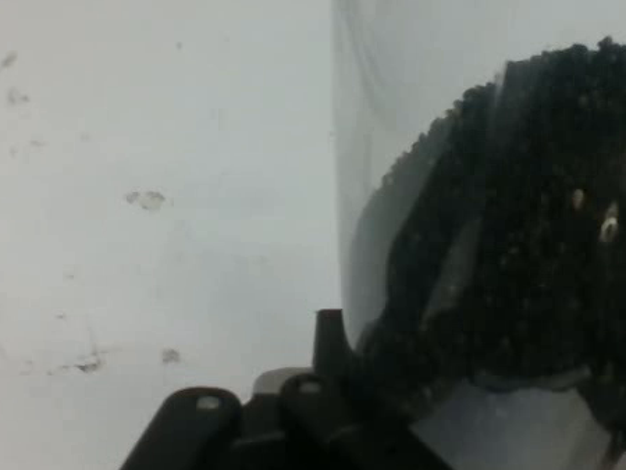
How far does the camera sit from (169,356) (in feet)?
1.209

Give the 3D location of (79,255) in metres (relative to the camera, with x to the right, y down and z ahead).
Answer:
(-0.112, 0.010, 0.409)

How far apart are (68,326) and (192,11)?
232 millimetres

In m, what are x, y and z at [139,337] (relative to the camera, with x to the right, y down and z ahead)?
(-0.076, 0.045, 0.376)

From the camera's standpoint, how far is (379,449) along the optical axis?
111 millimetres

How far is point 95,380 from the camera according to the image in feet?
1.195

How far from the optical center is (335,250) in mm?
397

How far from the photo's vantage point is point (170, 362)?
36.6 centimetres

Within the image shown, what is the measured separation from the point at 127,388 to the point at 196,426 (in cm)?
24.8

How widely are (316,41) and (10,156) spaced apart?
184 millimetres

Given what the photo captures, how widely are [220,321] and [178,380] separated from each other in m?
0.032

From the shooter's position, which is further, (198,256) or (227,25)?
(227,25)

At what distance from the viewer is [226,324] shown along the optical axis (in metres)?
0.376

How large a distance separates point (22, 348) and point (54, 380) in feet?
0.081

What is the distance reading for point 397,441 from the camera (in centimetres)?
11.3

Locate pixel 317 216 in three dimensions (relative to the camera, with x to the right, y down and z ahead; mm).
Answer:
(2, -9, 411)

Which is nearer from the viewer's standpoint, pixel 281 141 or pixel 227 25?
pixel 281 141

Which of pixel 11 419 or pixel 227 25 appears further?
pixel 227 25

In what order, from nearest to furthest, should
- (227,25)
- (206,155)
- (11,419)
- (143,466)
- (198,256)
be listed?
(143,466) < (11,419) < (198,256) < (206,155) < (227,25)

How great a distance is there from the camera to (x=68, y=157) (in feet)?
1.483

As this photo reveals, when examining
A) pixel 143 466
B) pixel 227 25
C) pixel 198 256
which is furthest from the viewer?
pixel 227 25

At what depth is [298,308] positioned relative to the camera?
1.241ft
